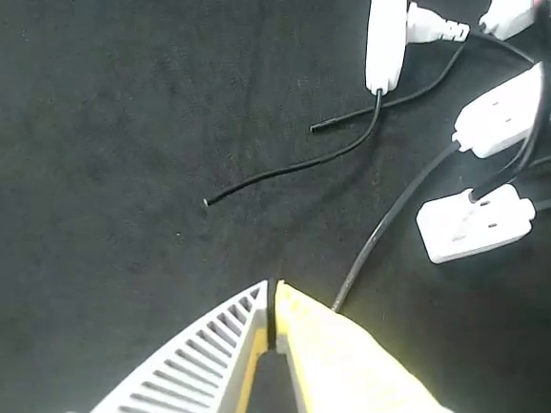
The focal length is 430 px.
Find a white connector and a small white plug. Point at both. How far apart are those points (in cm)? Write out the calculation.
White connector: at (497, 119), depth ≈ 23.4 cm
Small white plug: at (386, 40), depth ≈ 24.9 cm
Gap in the image plane ≈ 7.5 cm
Depth gap = 24.9 − 23.4 = 1.5 cm
Total distance = √(gap in the image plane² + depth gap²) = √(7.5² + 1.5²) = 7.6 cm
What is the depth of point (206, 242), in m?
0.245
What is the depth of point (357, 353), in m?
0.097
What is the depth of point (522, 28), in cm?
26.7
